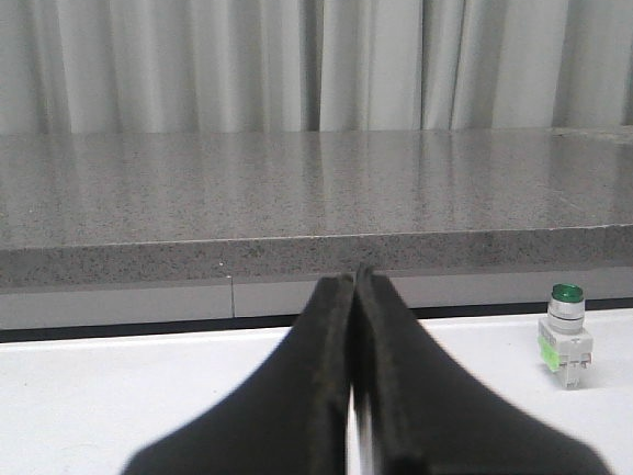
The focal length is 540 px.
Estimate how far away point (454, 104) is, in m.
1.156
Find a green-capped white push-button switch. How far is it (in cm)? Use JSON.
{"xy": [565, 336], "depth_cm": 43.1}
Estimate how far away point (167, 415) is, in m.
0.414
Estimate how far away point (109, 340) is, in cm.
51.6
